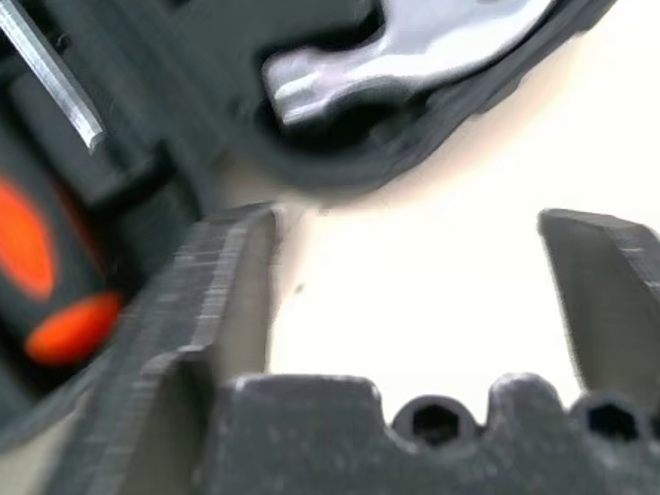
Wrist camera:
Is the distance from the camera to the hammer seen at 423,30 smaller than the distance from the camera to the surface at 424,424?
No
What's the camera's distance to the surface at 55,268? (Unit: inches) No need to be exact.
6 inches
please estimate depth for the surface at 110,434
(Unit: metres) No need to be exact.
0.07 metres
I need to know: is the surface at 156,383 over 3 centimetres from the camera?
Yes
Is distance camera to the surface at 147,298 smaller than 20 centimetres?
Yes
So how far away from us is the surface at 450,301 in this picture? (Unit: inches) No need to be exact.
6 inches
